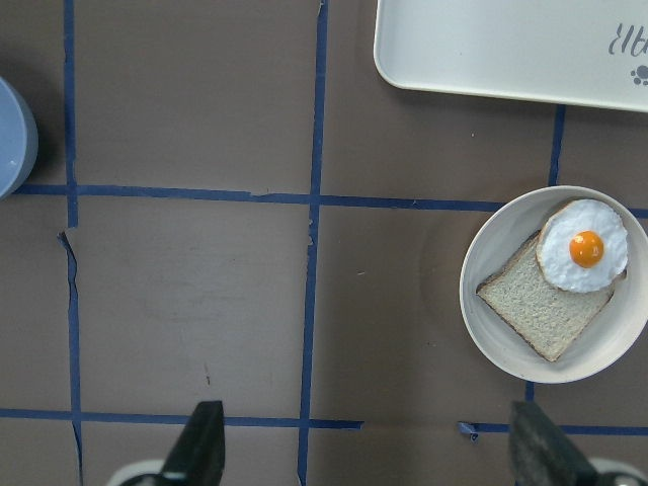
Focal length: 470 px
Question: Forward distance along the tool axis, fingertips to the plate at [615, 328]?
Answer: about 32.5 centimetres

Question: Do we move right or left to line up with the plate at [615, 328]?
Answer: right

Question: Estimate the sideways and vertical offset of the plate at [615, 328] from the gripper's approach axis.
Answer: right 28.6 centimetres and down 6.7 centimetres

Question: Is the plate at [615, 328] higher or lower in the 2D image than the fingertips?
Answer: higher

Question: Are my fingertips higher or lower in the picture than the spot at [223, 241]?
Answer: lower

